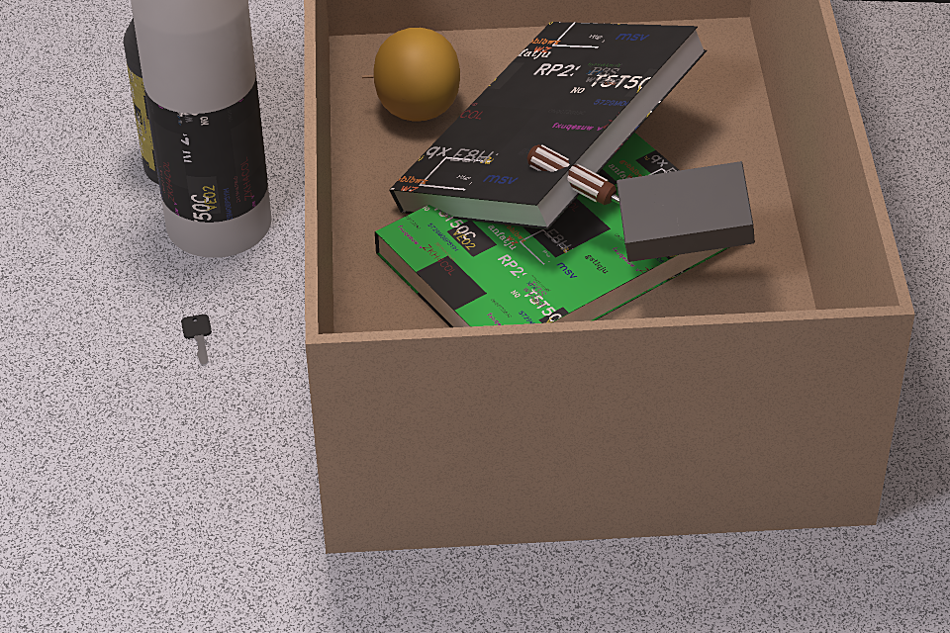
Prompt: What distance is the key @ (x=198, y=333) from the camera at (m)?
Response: 1.75 m

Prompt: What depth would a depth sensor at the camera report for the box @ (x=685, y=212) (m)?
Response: 1.71 m

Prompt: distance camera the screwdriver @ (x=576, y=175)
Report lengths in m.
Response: 1.75 m

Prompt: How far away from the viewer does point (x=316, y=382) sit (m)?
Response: 1.47 m

